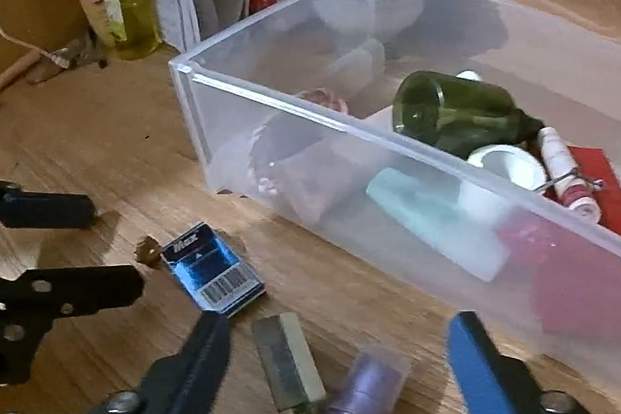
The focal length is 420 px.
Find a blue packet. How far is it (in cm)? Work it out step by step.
Location: (222, 285)
Opposite edges: (186, 290), (234, 253)
Apparent size = √((234 − 186)² + (290 − 253)²) = 61 px
Real size ≈ 2.6 cm
Distance = focal length × real size / apparent size = 420 × 2.6 / 61 = 17.9 cm
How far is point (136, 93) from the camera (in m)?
0.290
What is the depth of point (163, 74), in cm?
30.7
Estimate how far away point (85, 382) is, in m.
0.143
